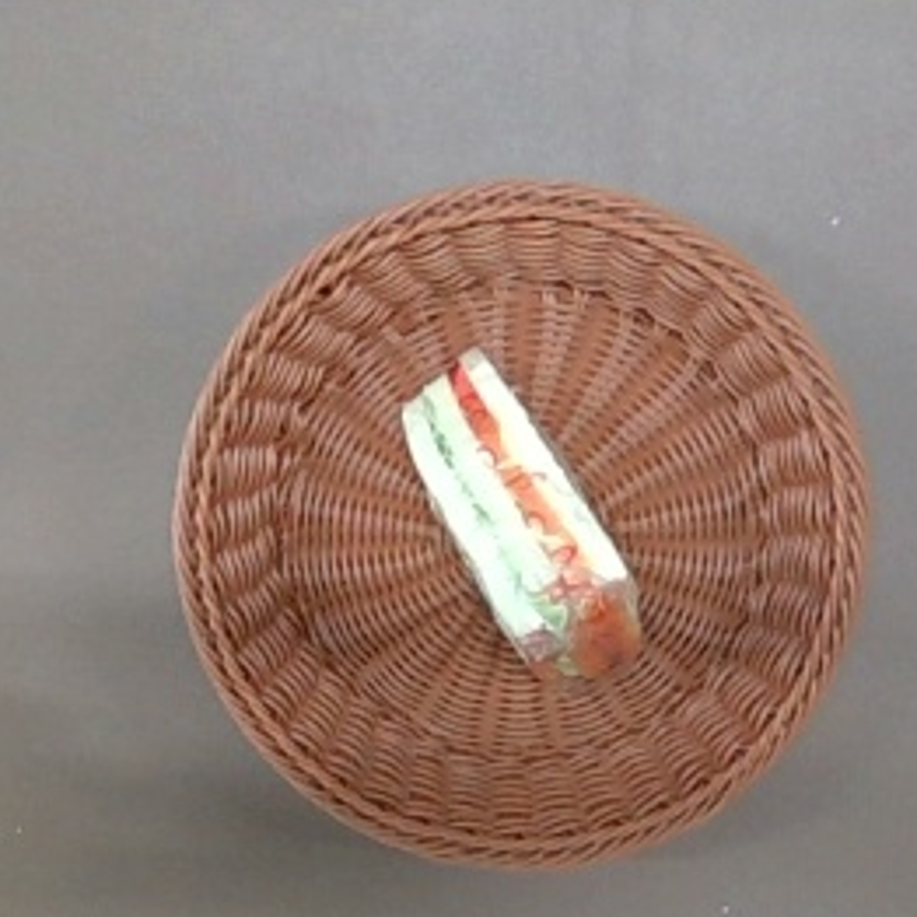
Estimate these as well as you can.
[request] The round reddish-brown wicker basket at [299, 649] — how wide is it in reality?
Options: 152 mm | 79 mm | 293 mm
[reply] 293 mm
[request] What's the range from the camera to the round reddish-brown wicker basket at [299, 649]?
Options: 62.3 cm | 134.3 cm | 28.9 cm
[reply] 62.3 cm
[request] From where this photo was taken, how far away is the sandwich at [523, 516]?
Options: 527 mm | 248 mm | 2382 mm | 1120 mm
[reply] 527 mm
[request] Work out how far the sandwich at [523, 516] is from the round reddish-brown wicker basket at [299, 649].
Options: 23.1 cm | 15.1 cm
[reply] 15.1 cm
